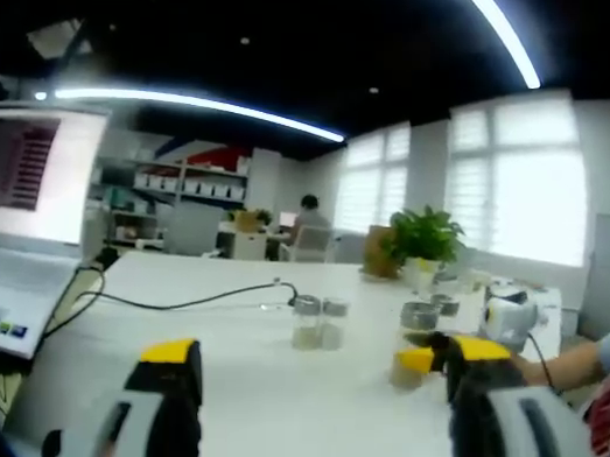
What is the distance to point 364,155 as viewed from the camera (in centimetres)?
405.3

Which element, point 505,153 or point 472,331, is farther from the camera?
point 505,153

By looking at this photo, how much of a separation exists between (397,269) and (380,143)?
123.44 inches

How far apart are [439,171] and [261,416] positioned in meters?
3.090

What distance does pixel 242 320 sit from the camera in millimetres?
476

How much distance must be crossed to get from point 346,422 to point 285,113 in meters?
4.268

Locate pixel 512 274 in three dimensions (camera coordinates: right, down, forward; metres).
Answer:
(1.962, 0.429, 1.655)

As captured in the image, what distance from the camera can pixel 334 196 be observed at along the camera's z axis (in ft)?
15.703

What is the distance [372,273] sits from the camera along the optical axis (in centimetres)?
119.7

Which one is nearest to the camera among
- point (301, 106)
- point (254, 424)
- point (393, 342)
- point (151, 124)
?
point (254, 424)

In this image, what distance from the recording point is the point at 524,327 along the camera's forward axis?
194 mm

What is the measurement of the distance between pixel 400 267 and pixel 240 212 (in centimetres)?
233.8

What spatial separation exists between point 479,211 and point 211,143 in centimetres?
520.1

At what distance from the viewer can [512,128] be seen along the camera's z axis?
1708 millimetres

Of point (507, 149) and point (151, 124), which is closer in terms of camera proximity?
point (507, 149)

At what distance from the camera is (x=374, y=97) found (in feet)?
9.620

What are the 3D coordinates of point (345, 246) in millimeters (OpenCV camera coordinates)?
(659, 292, 3893)

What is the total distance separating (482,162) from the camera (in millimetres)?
2082

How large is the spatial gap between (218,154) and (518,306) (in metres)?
5.619

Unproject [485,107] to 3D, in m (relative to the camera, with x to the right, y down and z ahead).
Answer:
(2.059, -1.442, 1.985)

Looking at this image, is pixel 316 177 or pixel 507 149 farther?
pixel 316 177

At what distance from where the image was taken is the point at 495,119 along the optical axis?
6.224ft

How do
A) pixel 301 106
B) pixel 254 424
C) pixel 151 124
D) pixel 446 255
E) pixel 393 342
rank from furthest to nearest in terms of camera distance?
pixel 151 124 → pixel 301 106 → pixel 446 255 → pixel 393 342 → pixel 254 424
